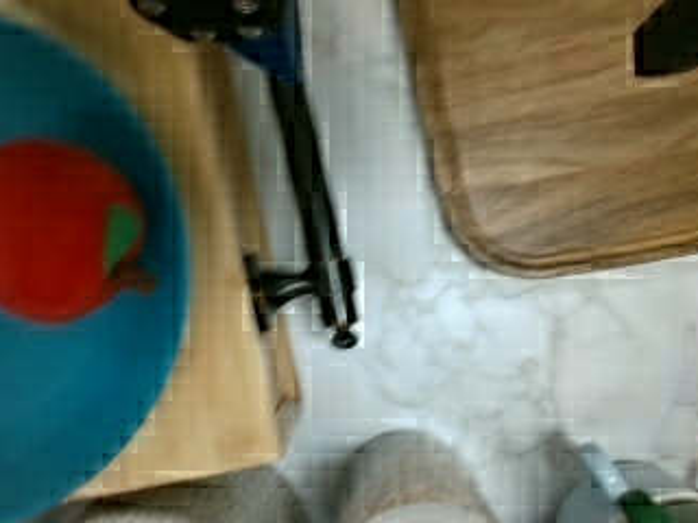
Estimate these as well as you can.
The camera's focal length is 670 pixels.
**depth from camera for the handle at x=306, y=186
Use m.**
Around 0.360m

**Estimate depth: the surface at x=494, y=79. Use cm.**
Around 43.4cm

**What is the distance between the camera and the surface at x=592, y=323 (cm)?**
Around 44.7cm

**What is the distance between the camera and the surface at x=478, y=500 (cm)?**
Around 35.6cm

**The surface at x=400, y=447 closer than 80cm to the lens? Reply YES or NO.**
YES

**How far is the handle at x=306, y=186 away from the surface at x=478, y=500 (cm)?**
Around 18.9cm

